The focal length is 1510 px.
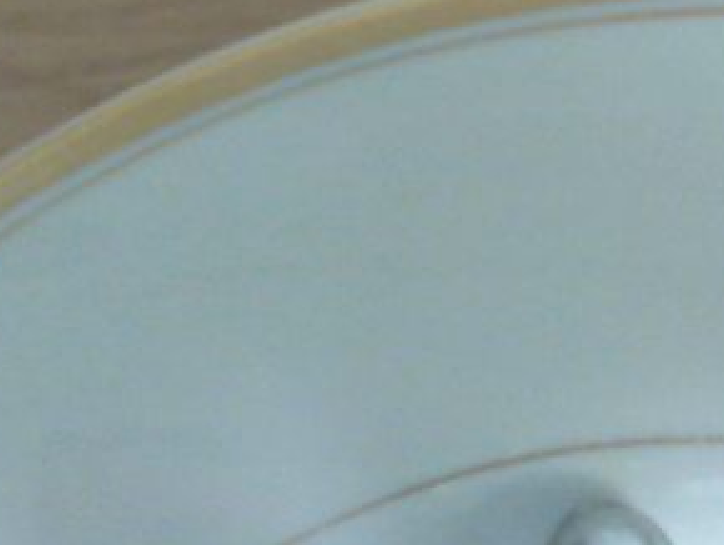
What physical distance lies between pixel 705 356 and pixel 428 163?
0.039 m

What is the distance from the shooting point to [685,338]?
176 millimetres

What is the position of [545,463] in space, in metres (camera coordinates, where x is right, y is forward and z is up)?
(0.021, 0.178, -0.022)

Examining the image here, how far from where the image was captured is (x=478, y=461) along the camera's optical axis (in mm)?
178

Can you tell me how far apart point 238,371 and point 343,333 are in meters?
0.013

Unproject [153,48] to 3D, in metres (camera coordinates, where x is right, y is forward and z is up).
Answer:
(-0.025, 0.183, 0.027)

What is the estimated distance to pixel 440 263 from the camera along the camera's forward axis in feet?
0.582

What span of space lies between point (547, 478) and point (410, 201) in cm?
3.6

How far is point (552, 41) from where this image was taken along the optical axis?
175 mm

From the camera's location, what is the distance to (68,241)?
0.590ft

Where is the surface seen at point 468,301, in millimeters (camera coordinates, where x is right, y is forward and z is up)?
(12, 177, -3)

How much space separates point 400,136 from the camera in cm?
17.7

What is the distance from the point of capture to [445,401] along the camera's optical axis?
17.8cm

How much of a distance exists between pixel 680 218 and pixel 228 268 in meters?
0.053

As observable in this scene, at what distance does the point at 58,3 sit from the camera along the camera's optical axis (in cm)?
18.3

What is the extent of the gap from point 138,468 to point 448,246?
0.045 metres

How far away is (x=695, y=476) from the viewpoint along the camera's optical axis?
0.176m

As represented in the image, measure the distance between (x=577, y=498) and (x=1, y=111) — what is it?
0.083m
